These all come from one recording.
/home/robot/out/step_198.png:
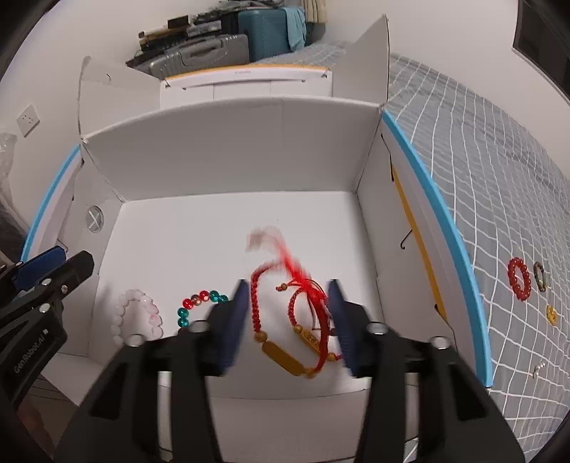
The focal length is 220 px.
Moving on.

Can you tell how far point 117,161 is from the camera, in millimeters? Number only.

191

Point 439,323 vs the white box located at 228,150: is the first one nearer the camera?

yes

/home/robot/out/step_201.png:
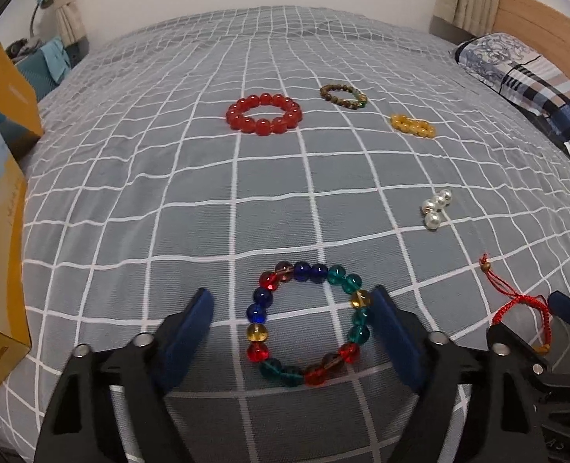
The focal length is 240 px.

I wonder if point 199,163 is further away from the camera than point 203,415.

yes

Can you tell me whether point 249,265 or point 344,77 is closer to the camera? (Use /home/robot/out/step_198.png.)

point 249,265

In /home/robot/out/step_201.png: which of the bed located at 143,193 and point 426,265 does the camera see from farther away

bed located at 143,193

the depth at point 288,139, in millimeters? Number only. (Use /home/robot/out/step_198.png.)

201

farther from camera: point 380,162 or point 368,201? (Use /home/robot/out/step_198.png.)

point 368,201

